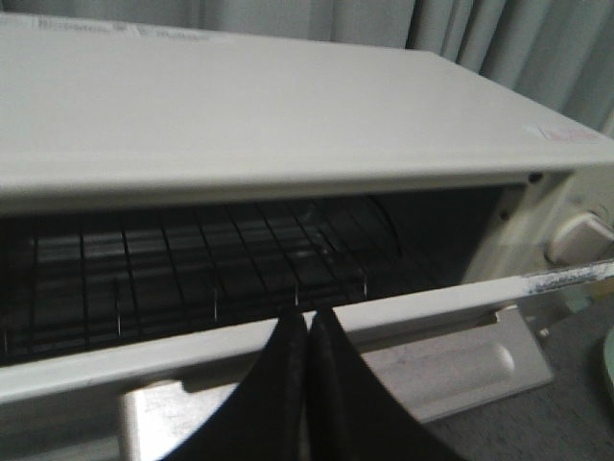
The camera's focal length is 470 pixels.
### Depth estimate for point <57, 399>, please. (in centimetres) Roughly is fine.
13 cm

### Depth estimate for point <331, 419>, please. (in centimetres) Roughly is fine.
7 cm

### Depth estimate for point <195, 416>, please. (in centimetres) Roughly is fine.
14 cm

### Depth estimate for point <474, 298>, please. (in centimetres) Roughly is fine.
20 cm

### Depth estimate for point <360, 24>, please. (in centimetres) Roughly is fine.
46 cm

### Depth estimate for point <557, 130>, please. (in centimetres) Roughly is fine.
25 cm

